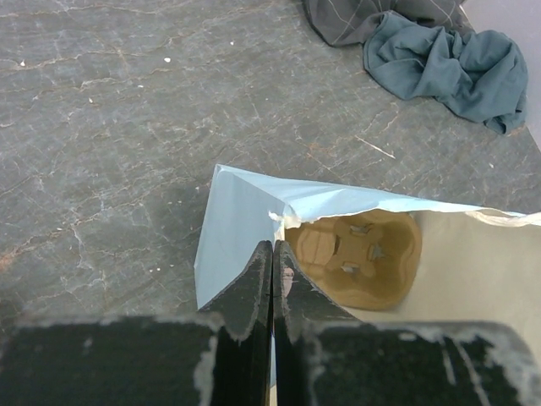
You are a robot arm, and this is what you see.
From where the picture was taken, the spot at pixel (515, 211) is about 58 centimetres away.
From where the picture was taken, the spot at pixel (33, 119) is about 39 centimetres away.
From where the picture was taken, the spot at pixel (6, 34) is about 41 centimetres away.
From where the picture was taken, the spot at pixel (106, 217) is about 38 centimetres away.
From where the picture was taken, the spot at pixel (98, 353) is about 3 centimetres away.
